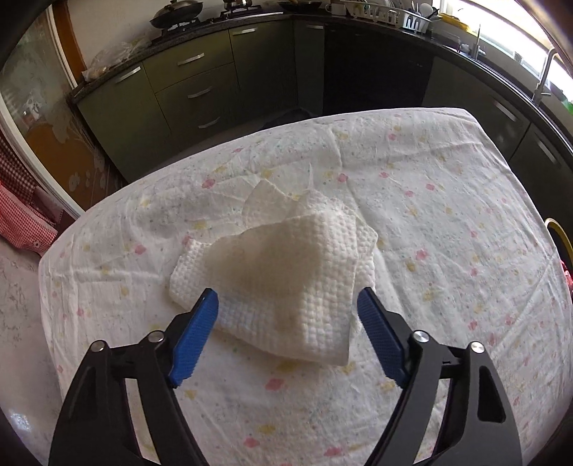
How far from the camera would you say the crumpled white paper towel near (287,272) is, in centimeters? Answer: 10.4
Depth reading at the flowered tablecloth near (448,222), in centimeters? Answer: 14.7
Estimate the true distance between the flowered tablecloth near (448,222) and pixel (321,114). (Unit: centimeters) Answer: 132.7
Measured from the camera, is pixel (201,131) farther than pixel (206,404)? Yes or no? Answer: Yes.
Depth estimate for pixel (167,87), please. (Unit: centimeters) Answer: 82.1
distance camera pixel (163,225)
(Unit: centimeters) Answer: 14.7
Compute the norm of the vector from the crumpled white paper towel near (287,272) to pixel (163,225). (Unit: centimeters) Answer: 10.4
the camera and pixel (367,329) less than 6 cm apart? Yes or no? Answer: No.
